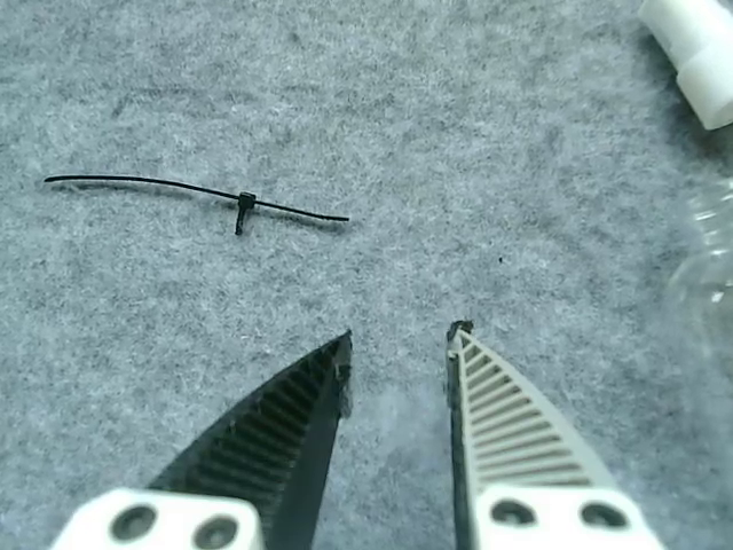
| the spot at pixel (599, 36) depth (from camera) | 15.8 centimeters |
| the spot at pixel (635, 142) camera range | 15.2 centimeters |
| camera range to the spot at pixel (347, 89) | 16.9 centimeters |
| depth to the spot at pixel (671, 222) | 14.8 centimeters |
| true distance the spot at pixel (553, 128) to the spot at pixel (575, 331) | 6.1 centimeters |
| estimated depth of the spot at pixel (364, 149) | 16.6 centimeters |
| camera-to-spot at pixel (575, 331) distance | 14.9 centimeters |
